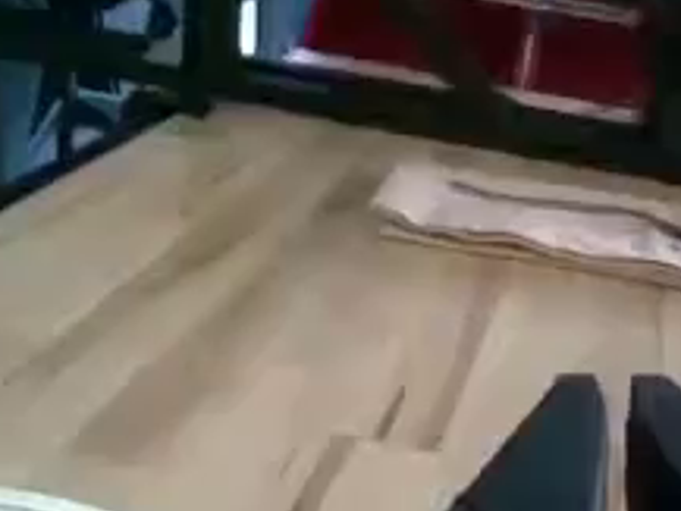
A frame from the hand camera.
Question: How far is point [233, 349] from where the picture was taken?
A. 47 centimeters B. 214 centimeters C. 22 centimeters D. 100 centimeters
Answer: A

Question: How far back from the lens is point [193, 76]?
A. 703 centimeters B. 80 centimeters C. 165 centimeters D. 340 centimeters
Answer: B

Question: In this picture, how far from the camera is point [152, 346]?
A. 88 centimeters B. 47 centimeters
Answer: B

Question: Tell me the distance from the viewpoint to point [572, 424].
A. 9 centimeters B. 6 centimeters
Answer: A

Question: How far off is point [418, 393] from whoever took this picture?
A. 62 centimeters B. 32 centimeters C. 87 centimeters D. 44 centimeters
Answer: D

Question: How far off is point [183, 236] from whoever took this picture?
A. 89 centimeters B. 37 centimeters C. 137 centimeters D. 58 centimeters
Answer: D

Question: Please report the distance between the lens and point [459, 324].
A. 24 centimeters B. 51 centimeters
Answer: B

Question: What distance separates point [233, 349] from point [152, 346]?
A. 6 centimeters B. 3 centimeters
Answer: B

